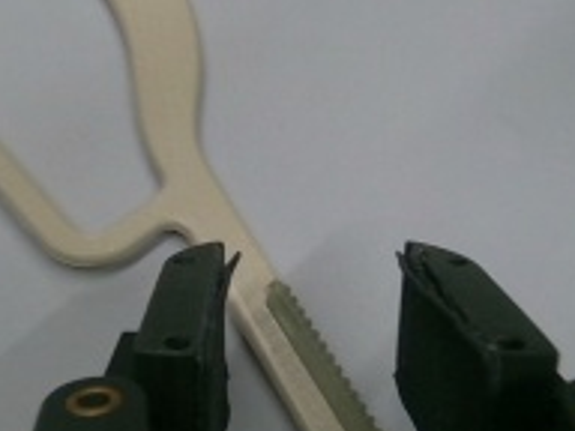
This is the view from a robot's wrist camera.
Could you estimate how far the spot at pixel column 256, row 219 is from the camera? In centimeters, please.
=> Approximately 13.3 centimeters
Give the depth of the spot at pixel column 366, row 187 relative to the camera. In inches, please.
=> Approximately 5.5 inches
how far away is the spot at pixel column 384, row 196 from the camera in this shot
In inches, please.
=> Approximately 5.5 inches
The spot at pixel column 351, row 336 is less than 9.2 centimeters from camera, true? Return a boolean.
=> False
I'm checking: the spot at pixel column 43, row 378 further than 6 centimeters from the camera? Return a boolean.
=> True
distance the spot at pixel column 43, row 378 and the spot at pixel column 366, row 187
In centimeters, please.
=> Approximately 7.5 centimeters
